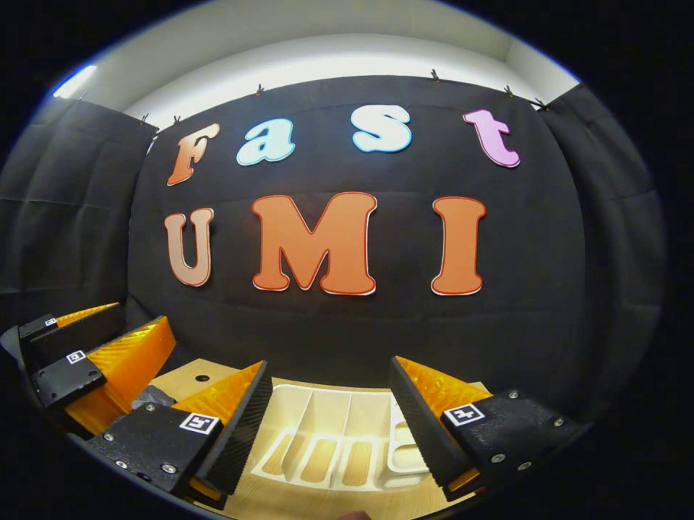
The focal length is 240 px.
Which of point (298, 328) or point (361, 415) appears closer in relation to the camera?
point (361, 415)

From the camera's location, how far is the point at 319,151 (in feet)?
2.082

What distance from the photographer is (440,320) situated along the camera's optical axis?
2.038ft

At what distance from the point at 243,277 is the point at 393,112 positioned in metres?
0.793

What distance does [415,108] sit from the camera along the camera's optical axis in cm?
58.5

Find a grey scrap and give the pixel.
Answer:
(151, 396)

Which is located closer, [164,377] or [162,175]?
[164,377]

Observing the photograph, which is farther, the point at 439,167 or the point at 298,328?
the point at 298,328

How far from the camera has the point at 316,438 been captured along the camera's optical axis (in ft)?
1.291

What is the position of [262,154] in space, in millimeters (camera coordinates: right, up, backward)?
(-271, 406, -670)

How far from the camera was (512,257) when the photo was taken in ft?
1.887

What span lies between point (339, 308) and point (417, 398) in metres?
0.572

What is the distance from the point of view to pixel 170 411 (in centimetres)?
5.6

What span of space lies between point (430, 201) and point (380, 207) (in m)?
0.142

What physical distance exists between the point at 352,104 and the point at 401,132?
0.212 meters

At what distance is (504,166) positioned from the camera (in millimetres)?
558

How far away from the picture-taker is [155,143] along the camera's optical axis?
0.734 metres

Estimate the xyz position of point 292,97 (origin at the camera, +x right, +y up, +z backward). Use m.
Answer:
(-0.179, 0.702, -0.650)
